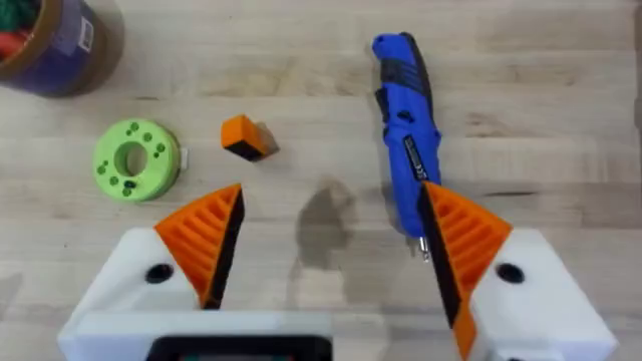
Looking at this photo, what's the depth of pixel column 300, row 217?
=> 389 millimetres
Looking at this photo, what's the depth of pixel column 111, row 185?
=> 388 millimetres
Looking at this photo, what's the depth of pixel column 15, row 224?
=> 411 millimetres
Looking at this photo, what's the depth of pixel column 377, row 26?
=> 407 millimetres
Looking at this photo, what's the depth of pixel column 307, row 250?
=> 385 millimetres
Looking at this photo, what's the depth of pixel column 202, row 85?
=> 413 millimetres
